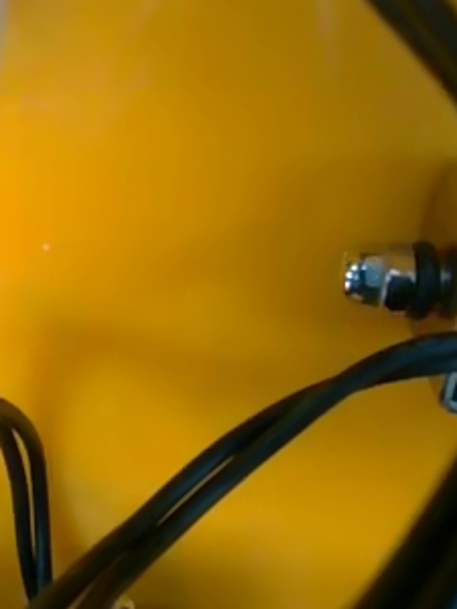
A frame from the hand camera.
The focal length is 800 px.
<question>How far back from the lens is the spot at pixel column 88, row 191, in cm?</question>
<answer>6.7</answer>
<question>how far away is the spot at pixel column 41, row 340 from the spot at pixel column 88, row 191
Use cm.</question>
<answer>1.6</answer>
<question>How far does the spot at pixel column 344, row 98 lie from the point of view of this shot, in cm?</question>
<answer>6.4</answer>
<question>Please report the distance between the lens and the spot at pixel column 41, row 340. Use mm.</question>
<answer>74</answer>
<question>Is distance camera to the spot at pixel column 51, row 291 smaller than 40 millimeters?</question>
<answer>No</answer>
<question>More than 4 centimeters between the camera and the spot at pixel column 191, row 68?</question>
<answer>Yes</answer>
